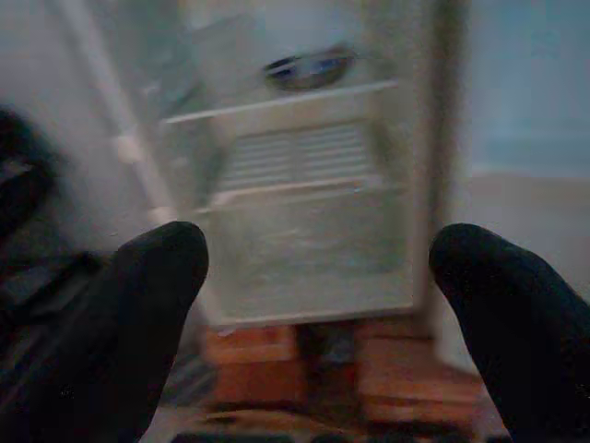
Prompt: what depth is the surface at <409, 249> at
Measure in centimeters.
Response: Around 62.8 centimeters

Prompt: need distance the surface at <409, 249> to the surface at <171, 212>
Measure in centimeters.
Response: Around 39.8 centimeters

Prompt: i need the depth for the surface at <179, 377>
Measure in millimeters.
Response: Around 956 millimeters

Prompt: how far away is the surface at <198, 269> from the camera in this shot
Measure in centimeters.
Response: Around 9.9 centimeters

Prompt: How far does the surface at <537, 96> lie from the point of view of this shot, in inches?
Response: Around 13.7 inches

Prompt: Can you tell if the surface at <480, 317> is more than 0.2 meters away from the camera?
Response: Nope

